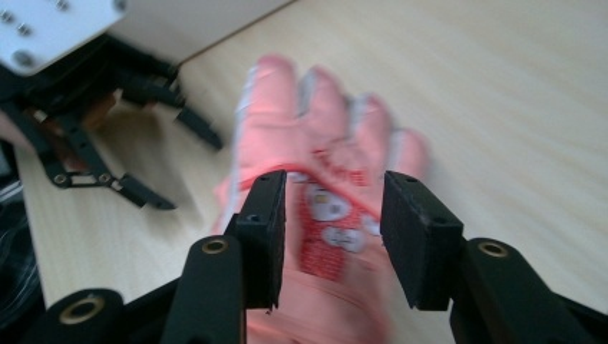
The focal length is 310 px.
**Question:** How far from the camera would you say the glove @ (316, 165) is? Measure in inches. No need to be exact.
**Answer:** 7

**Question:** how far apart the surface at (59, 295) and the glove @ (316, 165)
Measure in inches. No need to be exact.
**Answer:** 8

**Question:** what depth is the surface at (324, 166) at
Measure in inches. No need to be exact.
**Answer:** 7

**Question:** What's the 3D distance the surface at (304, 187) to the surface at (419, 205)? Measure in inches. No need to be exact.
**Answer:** 4

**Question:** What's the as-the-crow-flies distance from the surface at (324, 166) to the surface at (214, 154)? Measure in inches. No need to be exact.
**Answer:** 5

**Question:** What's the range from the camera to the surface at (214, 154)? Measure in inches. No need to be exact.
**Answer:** 10

